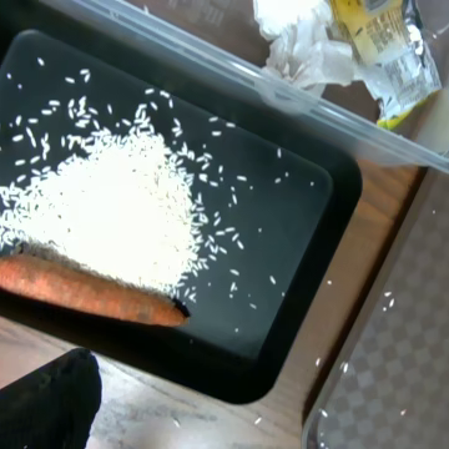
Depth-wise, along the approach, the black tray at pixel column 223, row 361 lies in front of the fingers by 16 centimetres.
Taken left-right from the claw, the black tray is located 4 centimetres left.
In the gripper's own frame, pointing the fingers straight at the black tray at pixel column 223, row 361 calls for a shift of 4 centimetres left and 15 centimetres down.
